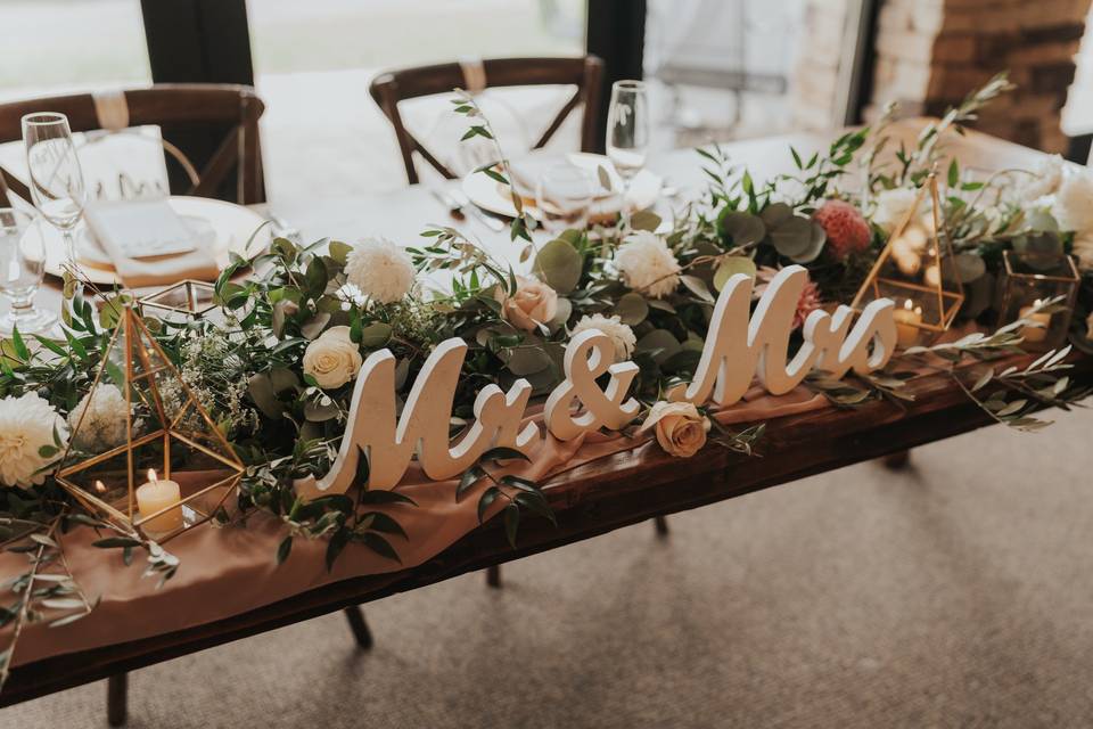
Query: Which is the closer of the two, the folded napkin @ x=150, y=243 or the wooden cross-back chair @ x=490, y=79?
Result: the folded napkin
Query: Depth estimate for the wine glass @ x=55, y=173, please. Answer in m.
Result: 1.81 meters
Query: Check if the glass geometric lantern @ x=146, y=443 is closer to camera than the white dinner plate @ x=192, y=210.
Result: yes
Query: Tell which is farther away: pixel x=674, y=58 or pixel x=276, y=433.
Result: pixel x=674, y=58
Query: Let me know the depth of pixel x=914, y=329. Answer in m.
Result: 1.86 meters
